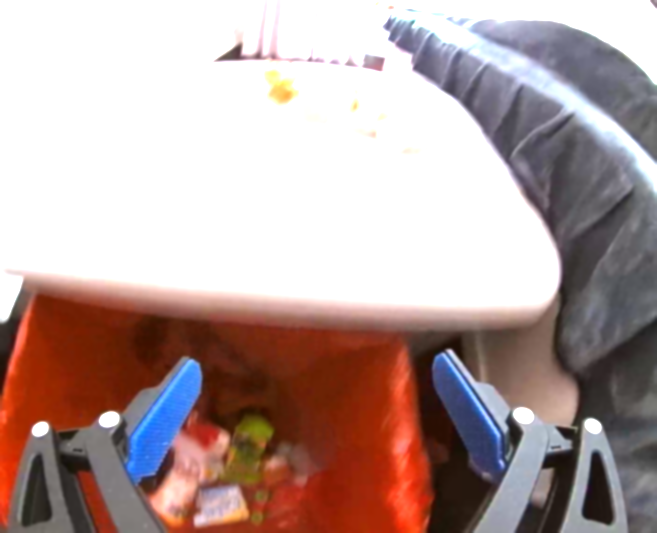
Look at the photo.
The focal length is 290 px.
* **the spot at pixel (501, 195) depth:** 0.27 m
